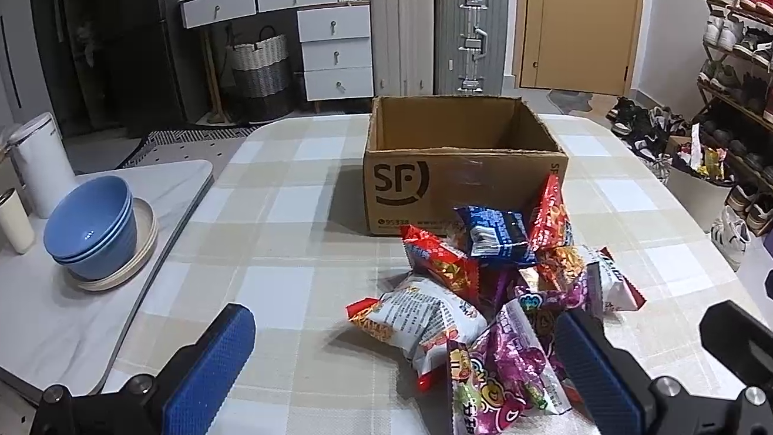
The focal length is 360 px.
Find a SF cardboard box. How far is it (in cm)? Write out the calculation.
Pixel: (436, 154)
Edge pixels: (364, 166), (567, 163)
Apparent size = √((567 - 364)² + (166 - 163)²) = 203 px
Physical size ≈ 21.7 cm
Distance = focal length · physical size / apparent size = 360 · 21.7 / 203 = 38.5 cm
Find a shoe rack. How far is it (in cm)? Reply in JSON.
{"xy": [706, 90], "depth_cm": 152.3}
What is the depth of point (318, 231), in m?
0.430
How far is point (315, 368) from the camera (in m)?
0.271
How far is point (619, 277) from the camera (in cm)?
28.1
